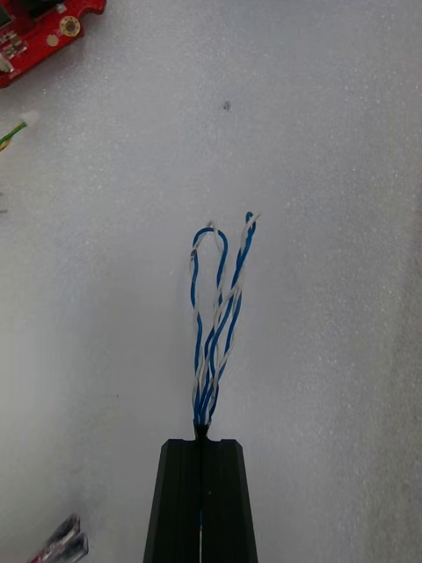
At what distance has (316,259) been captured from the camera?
122mm

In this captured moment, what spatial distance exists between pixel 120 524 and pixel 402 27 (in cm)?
20.3

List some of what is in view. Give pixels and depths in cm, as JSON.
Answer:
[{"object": "circuit board", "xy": [34, 34], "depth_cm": 10.7}]

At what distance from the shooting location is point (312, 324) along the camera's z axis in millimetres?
125

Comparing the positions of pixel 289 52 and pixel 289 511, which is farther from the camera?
pixel 289 511

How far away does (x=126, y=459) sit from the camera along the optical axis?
132mm

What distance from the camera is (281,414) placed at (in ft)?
0.425

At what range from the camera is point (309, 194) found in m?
0.119

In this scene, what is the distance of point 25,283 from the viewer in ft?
0.411

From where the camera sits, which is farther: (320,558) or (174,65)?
(320,558)

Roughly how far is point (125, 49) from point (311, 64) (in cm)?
6.2

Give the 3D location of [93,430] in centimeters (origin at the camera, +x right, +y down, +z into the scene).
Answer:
(-4.2, 5.7, 13.1)

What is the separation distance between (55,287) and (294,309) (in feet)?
0.284

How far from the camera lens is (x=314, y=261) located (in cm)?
12.2

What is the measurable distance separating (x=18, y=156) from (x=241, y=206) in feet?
0.260

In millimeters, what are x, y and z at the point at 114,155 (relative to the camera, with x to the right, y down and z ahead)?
(-30, -43, 119)

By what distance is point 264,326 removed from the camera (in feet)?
0.411
